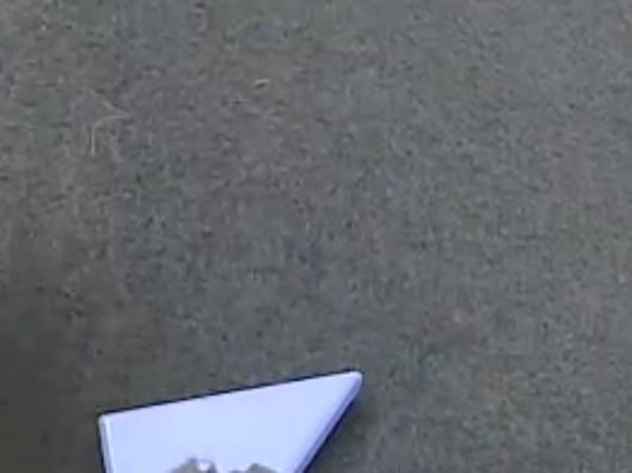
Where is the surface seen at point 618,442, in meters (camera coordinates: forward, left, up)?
(0.201, -0.056, -0.038)

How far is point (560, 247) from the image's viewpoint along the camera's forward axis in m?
0.223

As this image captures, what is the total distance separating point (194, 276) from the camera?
213mm

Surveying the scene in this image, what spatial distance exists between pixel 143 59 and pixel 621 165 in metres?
0.104

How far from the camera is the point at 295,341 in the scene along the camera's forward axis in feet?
0.681

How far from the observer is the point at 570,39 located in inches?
9.92

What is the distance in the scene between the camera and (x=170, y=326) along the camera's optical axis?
0.207 metres

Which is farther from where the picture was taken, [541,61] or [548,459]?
[541,61]

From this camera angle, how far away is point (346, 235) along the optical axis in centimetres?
22.1

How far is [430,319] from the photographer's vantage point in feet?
0.695

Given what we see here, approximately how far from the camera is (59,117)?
0.756ft

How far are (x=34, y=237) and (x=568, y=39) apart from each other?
4.93 inches

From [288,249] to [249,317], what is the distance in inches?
0.67

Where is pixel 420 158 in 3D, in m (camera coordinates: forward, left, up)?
(0.232, -0.022, 0.016)

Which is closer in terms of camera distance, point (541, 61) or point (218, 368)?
point (218, 368)

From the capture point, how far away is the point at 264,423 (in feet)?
0.634

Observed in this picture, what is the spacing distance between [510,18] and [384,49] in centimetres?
3.1

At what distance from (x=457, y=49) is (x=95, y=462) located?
4.77 inches

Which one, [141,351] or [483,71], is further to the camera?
[483,71]

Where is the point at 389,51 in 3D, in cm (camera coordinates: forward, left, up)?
(24.6, -1.6, 4.0)

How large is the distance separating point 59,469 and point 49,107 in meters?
0.080
